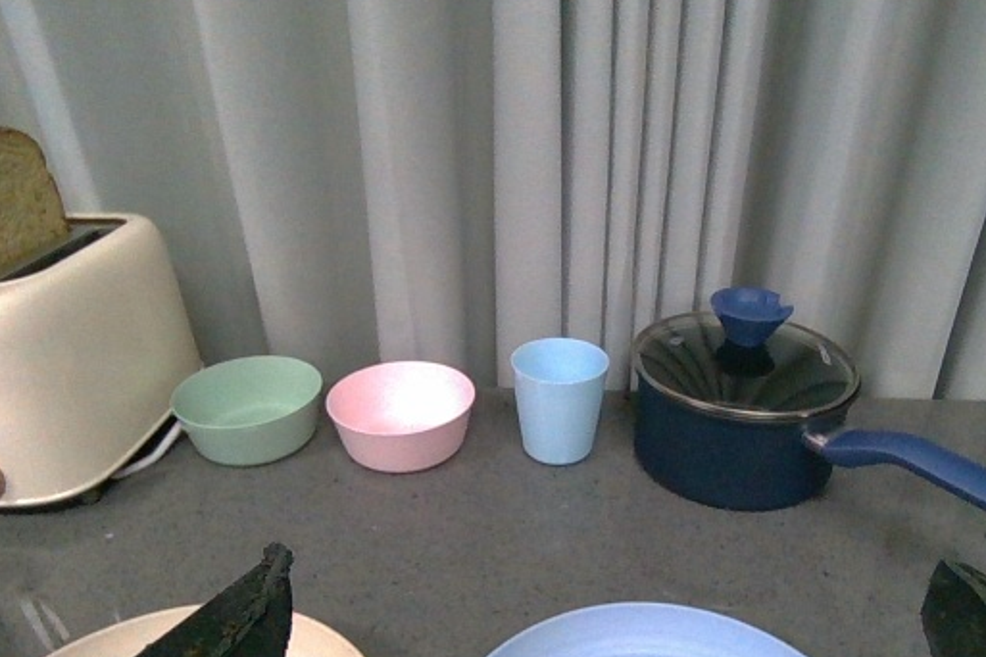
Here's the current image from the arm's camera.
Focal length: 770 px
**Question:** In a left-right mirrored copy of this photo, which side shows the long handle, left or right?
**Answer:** left

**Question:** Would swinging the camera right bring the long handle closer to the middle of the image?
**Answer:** yes

